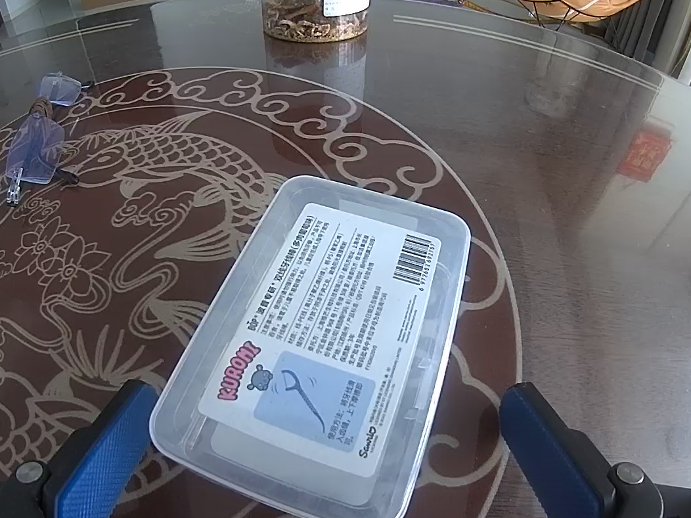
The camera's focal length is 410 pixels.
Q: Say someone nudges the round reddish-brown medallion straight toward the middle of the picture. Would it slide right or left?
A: right
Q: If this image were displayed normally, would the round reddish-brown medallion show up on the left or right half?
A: left
